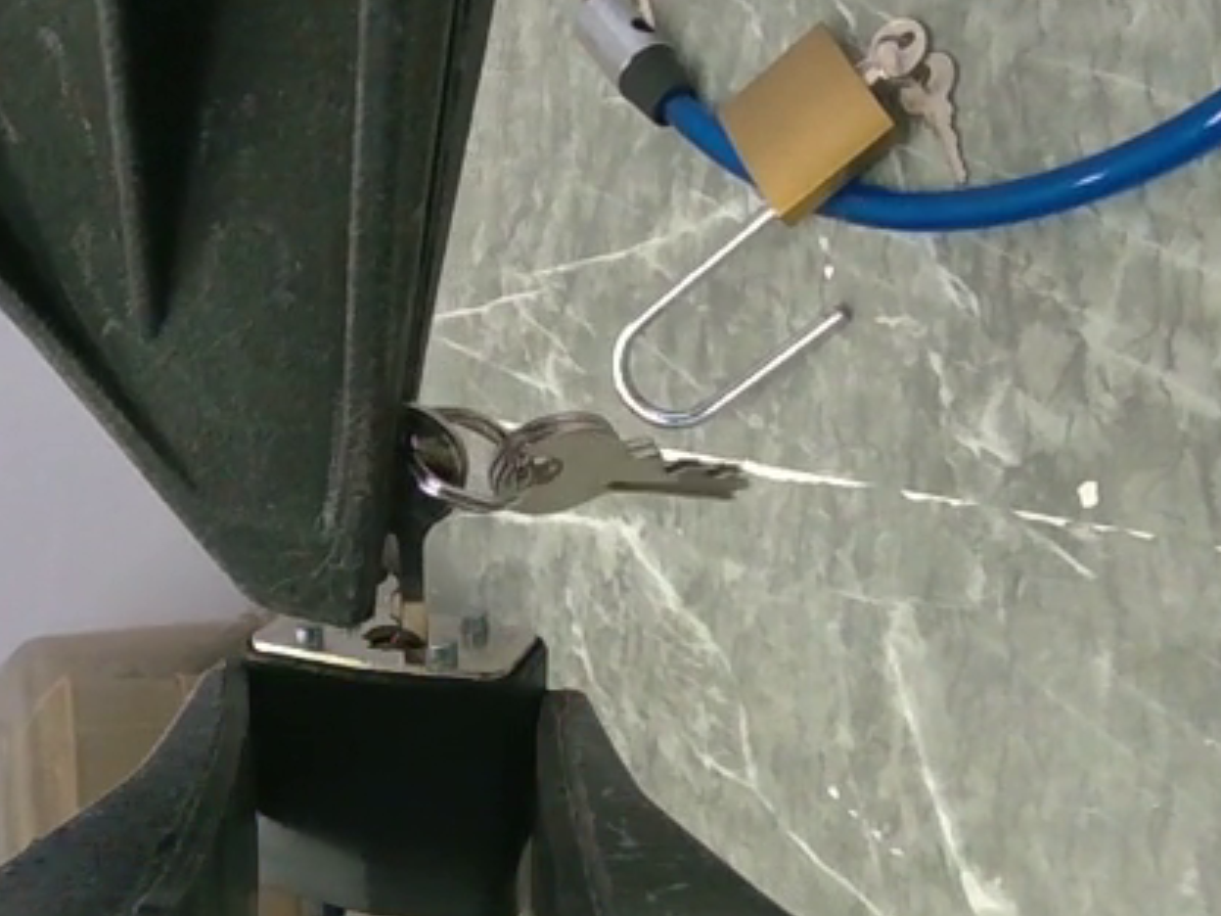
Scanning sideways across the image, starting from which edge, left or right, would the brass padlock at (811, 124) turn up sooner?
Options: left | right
right
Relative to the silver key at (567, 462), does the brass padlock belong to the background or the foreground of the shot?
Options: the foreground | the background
the background
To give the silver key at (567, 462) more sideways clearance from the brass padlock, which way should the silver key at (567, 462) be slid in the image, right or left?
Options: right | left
left
